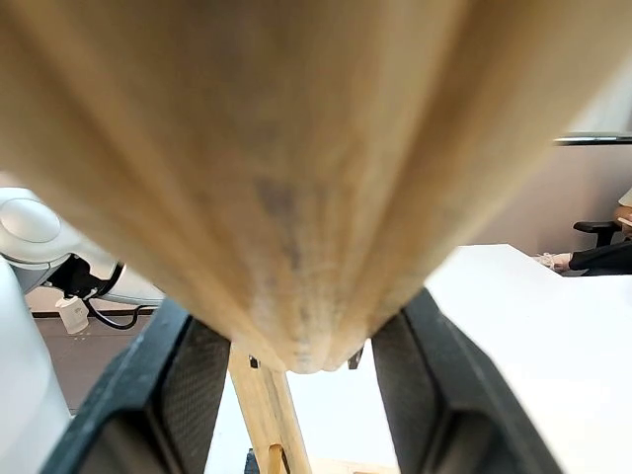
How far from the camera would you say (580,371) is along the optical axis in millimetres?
435

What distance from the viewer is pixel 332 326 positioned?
0.071 metres

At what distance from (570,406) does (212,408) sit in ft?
1.642

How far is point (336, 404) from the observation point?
0.409 meters

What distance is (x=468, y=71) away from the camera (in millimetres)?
39

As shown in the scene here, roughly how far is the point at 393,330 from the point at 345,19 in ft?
0.193

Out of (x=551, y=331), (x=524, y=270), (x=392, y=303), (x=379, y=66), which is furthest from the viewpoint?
(x=524, y=270)

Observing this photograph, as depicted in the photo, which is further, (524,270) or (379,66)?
(524,270)

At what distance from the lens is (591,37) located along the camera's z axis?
36mm

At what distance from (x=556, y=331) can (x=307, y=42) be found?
66.2 centimetres

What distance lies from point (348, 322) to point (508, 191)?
4.1 cm

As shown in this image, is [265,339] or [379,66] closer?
[379,66]

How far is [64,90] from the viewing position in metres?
0.040

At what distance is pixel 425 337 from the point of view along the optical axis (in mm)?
62

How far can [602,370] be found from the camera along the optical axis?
433 mm

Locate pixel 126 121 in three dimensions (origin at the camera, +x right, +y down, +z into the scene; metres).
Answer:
(-0.025, -0.018, 0.041)

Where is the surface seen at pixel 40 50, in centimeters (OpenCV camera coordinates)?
(-3.7, -2.8, 4.0)

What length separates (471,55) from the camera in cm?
3.8

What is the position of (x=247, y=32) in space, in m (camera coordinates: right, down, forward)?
(-0.008, -0.027, 0.036)

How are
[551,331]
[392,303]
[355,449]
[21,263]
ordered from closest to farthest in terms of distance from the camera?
1. [392,303]
2. [21,263]
3. [355,449]
4. [551,331]

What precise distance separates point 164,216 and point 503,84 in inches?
2.07

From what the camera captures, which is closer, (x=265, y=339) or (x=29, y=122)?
(x=29, y=122)

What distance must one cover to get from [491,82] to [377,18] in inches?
0.67
